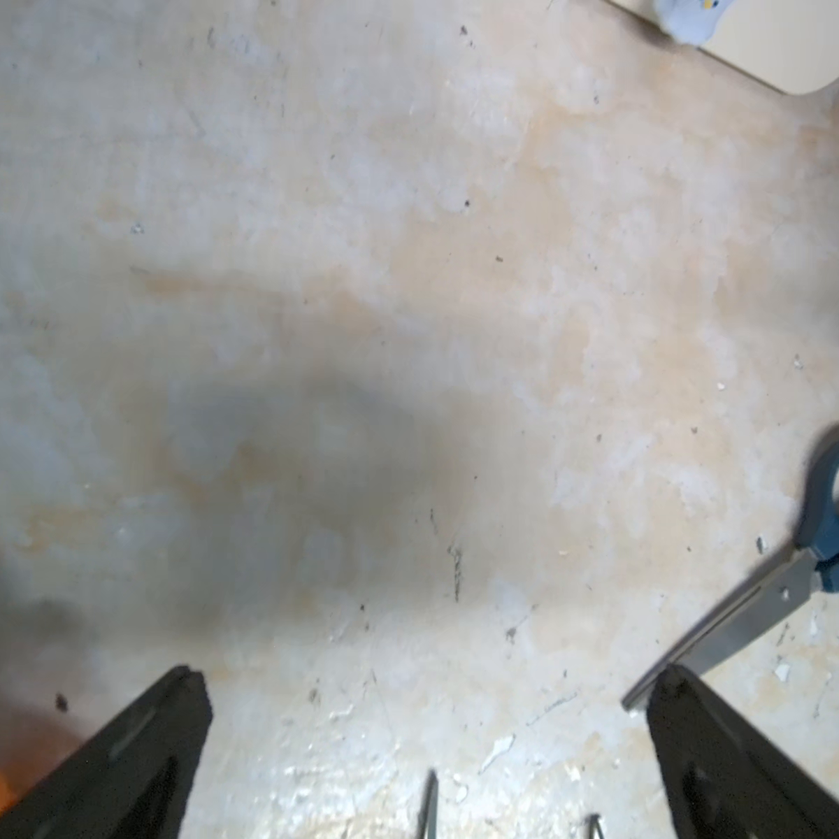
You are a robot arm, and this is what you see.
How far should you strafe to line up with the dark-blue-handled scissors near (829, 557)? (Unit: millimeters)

158 millimeters right

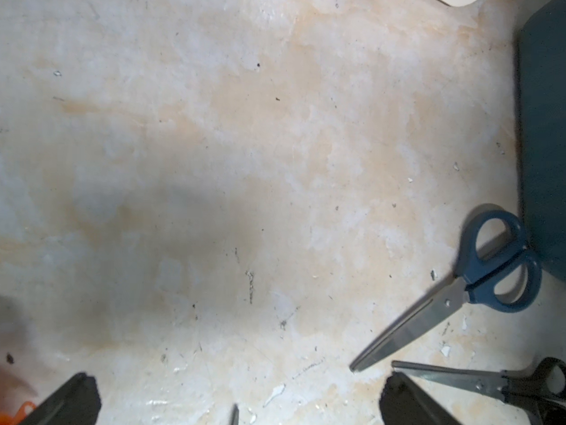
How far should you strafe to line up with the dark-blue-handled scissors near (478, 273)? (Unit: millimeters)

157 millimeters right

